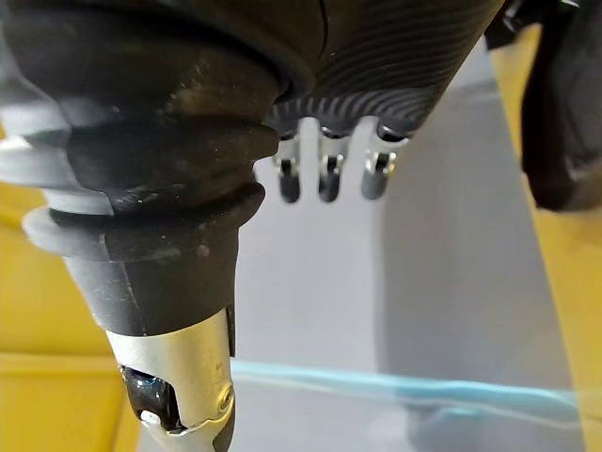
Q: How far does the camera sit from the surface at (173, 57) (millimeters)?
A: 46 mm
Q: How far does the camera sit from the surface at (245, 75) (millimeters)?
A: 58 mm
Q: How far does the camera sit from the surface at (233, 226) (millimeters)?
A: 75 mm
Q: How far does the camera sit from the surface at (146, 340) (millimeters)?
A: 80 mm
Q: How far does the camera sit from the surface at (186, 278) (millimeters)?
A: 73 mm
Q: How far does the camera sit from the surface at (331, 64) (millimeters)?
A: 82 mm
